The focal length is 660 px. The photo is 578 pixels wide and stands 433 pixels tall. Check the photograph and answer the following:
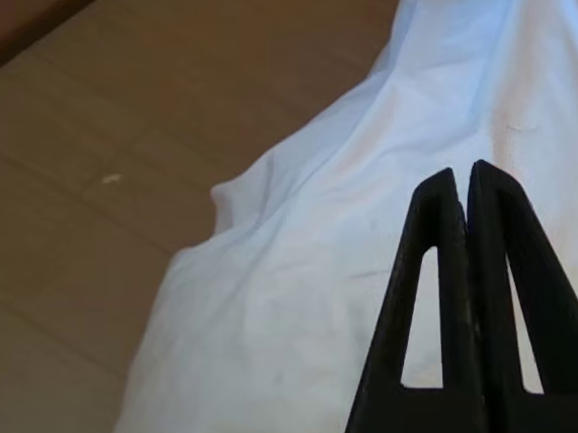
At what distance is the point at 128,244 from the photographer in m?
1.105

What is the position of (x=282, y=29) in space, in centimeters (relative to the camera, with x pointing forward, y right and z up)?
(142.8, -0.7, 39.8)

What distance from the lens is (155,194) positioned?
1.161 metres

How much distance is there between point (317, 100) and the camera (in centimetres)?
133.7

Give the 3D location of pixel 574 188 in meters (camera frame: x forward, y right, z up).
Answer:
(0.474, 0.217, 0.021)

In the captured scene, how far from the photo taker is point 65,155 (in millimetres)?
1172

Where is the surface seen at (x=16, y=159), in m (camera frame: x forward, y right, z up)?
(1.154, -0.430, 0.092)

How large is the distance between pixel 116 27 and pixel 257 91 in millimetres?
291

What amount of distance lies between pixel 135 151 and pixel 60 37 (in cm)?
28.3

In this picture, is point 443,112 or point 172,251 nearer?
point 443,112

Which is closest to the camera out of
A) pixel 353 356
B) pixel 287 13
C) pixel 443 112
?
pixel 353 356

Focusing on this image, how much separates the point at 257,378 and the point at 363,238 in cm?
12.2

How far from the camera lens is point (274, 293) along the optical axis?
1.557 ft

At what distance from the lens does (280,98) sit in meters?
1.324

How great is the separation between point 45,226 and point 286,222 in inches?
27.74

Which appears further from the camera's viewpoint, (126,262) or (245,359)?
(126,262)

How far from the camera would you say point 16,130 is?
46.58 inches

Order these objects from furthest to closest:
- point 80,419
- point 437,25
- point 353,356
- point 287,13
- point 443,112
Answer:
point 287,13 > point 80,419 > point 437,25 > point 443,112 > point 353,356

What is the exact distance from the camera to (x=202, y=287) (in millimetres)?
535

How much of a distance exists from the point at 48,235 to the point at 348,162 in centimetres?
70.7

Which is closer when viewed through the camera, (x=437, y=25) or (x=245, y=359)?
(x=245, y=359)

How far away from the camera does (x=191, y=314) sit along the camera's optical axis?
1.729ft

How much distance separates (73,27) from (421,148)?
993 mm
